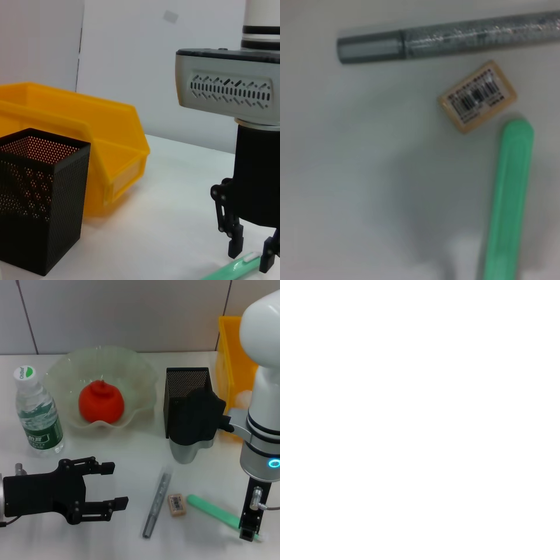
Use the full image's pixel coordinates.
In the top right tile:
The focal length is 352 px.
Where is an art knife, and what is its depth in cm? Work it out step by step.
Pixel: (510, 198)
Opposite edges: (494, 198), (524, 202)
Apparent size = √((524 - 494)² + (202 - 198)²) = 30 px
Physical size ≈ 1.5 cm
Depth = focal length · physical size / apparent size = 352 · 1.5 / 30 = 17.6 cm
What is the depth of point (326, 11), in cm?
17.8
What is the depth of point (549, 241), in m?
0.184
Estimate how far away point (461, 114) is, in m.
0.169
